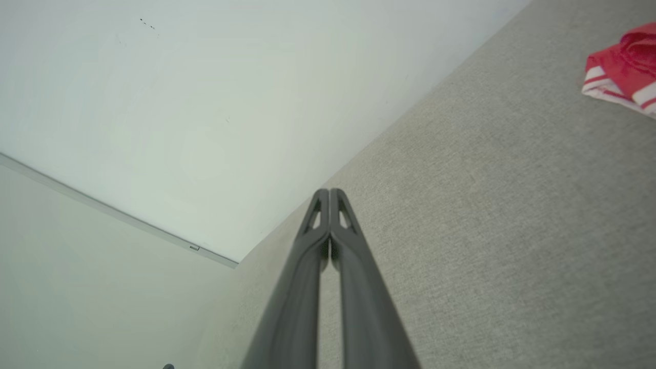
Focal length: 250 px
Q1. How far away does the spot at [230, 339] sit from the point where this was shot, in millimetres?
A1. Approx. 448 millimetres

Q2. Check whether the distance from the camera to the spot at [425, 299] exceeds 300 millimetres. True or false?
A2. False

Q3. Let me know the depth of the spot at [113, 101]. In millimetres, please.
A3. Approx. 679 millimetres

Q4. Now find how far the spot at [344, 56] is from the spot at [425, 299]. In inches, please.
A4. Approx. 21 inches

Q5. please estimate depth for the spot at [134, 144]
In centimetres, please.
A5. Approx. 77 centimetres

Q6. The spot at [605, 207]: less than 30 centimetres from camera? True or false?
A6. True

